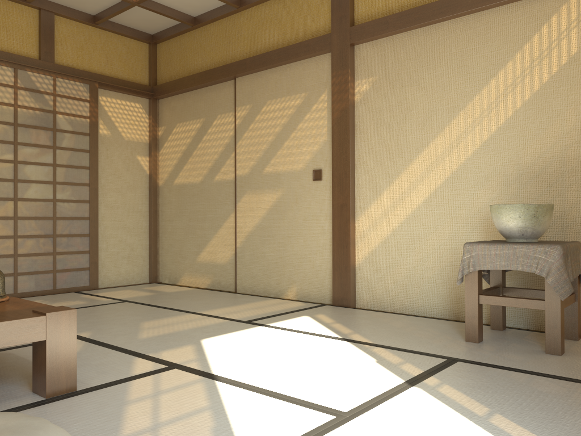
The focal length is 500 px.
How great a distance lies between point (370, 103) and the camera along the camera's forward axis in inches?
165

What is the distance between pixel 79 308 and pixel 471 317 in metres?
3.11

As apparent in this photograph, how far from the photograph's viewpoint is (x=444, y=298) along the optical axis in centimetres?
377

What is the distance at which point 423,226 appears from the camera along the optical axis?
388cm

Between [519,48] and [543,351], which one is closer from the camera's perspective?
[543,351]

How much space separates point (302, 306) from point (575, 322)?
2034 mm

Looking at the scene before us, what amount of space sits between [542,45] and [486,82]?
1.33 ft

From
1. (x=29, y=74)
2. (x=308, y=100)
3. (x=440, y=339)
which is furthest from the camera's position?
(x=29, y=74)

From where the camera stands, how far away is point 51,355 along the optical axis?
2071mm

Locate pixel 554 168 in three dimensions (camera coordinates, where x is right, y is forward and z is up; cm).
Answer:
(172, 329, 32)

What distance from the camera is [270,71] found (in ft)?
16.2

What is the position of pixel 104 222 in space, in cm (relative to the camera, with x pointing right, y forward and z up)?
(-209, 566, -5)

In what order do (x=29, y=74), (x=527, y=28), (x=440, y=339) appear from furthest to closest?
1. (x=29, y=74)
2. (x=527, y=28)
3. (x=440, y=339)

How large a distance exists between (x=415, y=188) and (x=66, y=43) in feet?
13.1

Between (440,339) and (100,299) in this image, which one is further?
(100,299)

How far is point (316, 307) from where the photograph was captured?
4.20 m

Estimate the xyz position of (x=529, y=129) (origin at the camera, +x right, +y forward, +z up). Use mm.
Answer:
(1609, 3393, 599)

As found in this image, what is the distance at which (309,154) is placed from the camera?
4608mm

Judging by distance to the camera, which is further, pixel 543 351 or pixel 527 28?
pixel 527 28

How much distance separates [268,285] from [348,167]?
4.84ft

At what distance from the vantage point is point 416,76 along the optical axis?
393cm

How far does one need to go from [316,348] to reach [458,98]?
2.13 meters

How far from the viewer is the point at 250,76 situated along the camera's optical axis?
510cm
